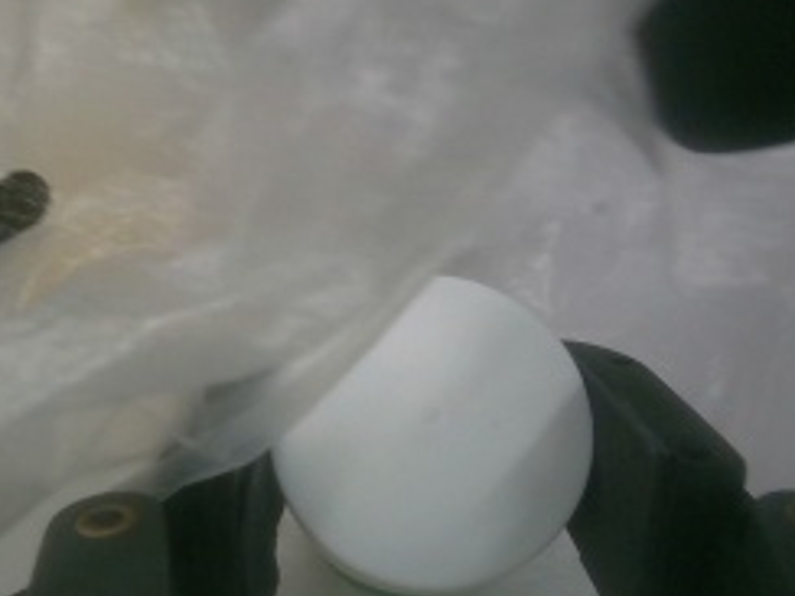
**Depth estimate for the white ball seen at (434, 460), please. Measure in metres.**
0.074

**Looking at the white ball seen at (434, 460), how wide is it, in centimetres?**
3.4

